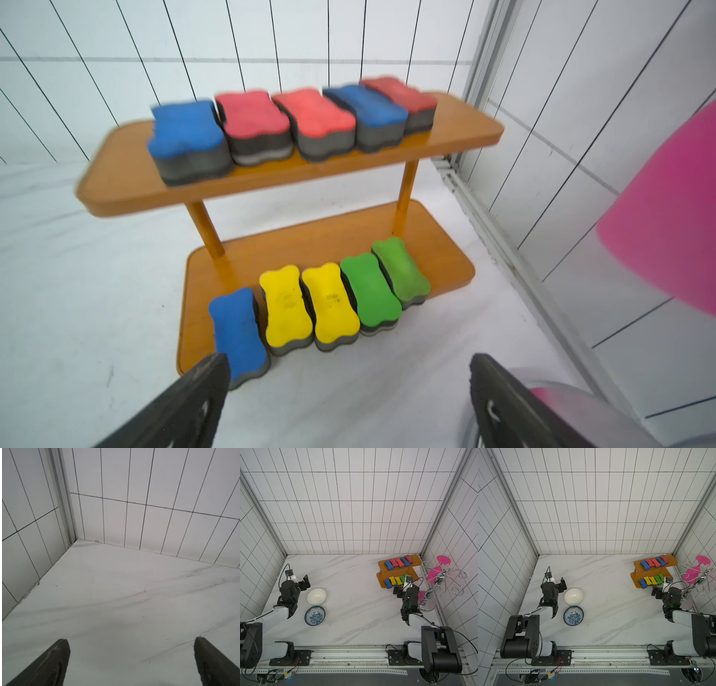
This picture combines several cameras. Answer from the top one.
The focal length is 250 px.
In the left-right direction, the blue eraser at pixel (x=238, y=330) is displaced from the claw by 9.0 cm left.
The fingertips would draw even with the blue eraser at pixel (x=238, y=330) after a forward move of 8.2 cm.
